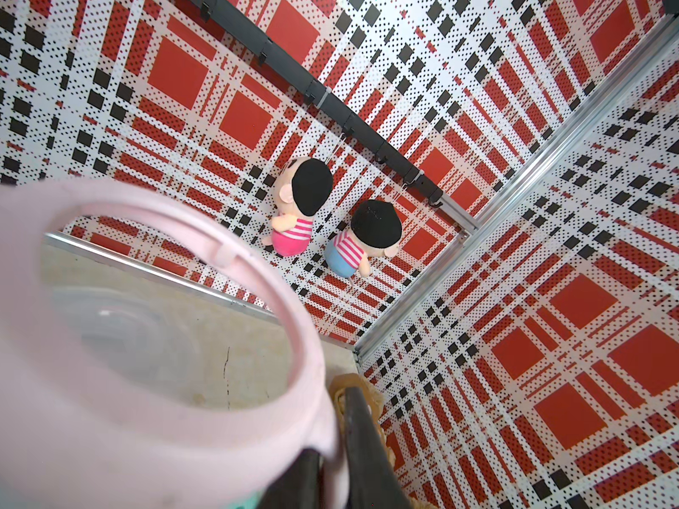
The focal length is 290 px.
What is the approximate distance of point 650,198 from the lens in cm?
50.9

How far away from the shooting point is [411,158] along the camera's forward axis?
0.59 metres

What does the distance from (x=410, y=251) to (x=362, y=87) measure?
1.273 feet

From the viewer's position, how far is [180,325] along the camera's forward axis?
0.53 metres

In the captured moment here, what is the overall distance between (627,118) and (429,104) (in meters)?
0.39

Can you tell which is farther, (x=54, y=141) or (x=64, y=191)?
(x=54, y=141)

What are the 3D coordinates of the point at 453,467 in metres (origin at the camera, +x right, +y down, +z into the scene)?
(0.227, 0.396, 0.585)

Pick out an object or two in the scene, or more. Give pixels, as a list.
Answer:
- pink handle ring [138, 440]

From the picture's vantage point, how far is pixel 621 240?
519 millimetres

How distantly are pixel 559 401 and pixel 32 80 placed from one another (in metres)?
0.95

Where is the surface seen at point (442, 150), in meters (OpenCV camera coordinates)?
(0.213, -0.202, 0.600)

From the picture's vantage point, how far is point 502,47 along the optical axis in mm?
515

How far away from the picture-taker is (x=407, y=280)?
794 mm

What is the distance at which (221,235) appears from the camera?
0.10 m

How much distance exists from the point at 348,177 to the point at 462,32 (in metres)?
0.30

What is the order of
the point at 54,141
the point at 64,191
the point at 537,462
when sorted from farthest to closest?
1. the point at 537,462
2. the point at 54,141
3. the point at 64,191

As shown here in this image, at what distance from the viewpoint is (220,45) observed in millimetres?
422

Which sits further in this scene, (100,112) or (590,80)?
(590,80)
